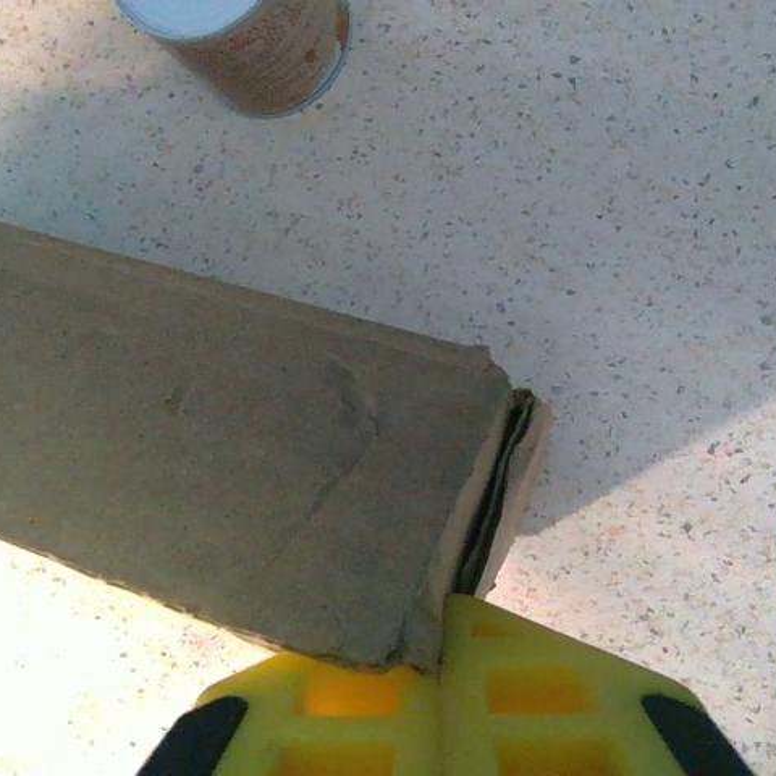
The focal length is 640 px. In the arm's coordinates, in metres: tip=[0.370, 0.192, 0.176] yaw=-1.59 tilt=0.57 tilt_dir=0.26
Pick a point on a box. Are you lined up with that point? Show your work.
Box: pixel (285, 469)
Where the gripper would land: (512, 514)
Offset right in the picture ≈ -0.020 m
Offset up in the picture ≈ 0.025 m
Picture right, in the arm's axes = (cos(yaw), sin(yaw)) = (cos(-1.59), sin(-1.59)) = (-0.019, -1.000)
Picture up, in the arm's axes = (-sin(yaw), cos(yaw)) = (1.000, -0.019)
Move = offset right * picture right + offset up * picture up = -0.020 * (-0.019, -1.000) + 0.025 * (1.000, -0.019) = (0.025, 0.020) m
Goal = tip + move = (0.370, 0.192) + (0.025, 0.020) = (0.395, 0.212) m
Distance to move = sqrt(0.025^2 + 0.020^2) = 0.032 m
Lined up (within 0.02 m)? 0.032 >= 0.02, so no
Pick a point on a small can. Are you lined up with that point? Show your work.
Small can: pixel (270, 55)
Where the gripper would land: (512, 514)
Offset right in the picture ≈ -0.085 m
Offset up in the picture ≈ 0.178 m
Picture right, in the arm's axes = (cos(yaw), sin(yaw)) = (cos(-1.59), sin(-1.59)) = (-0.019, -1.000)
Picture up, in the arm's axes = (-sin(yaw), cos(yaw)) = (1.000, -0.019)
Move = offset right * picture right + offset up * picture up = -0.085 * (-0.019, -1.000) + 0.178 * (1.000, -0.019) = (0.180, 0.082) m
Goal = tip + move = (0.370, 0.192) + (0.180, 0.082) = (0.550, 0.274) m
Distance to move = sqrt(0.180^2 + 0.082^2) = 0.198 m
Lined up (within 0.02 m)? 0.198 >= 0.02, so no
